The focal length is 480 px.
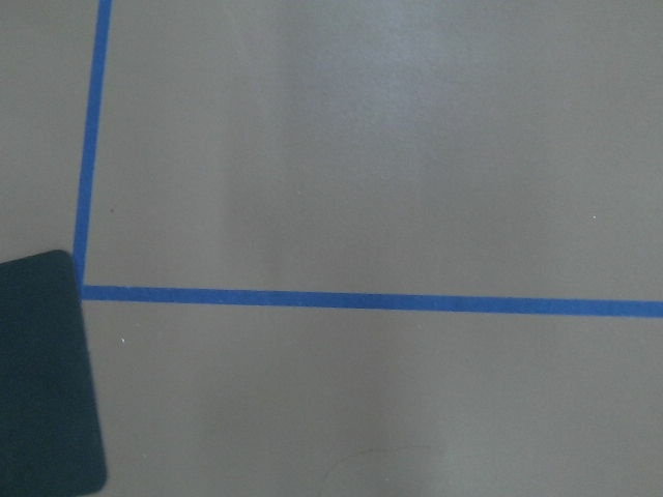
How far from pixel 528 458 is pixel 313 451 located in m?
0.134

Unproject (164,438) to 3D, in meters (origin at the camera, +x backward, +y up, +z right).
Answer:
(-0.311, -0.125, -0.109)

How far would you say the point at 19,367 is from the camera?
321 millimetres

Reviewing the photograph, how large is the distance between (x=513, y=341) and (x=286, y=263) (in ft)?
0.501

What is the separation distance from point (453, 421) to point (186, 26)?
32.1cm

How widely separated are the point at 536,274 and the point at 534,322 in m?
0.030

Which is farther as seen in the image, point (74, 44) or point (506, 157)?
point (74, 44)

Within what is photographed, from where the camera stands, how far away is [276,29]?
13.00 inches

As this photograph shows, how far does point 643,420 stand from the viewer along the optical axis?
0.956 ft

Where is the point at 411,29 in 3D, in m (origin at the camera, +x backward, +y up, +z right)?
(-0.323, 0.147, 0.054)

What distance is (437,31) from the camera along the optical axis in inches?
12.66

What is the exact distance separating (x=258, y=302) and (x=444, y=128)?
0.552ft

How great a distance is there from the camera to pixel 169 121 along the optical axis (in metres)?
0.330

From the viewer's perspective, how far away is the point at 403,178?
0.315m

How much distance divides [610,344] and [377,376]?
0.146 m

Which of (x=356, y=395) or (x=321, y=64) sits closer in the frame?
(x=356, y=395)

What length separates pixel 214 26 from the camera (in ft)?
1.094

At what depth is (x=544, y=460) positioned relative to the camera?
0.964 ft

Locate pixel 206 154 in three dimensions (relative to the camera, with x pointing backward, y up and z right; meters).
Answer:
(-0.326, 0.063, -0.085)

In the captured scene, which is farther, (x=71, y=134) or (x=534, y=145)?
(x=71, y=134)

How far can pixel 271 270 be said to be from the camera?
1.035 ft
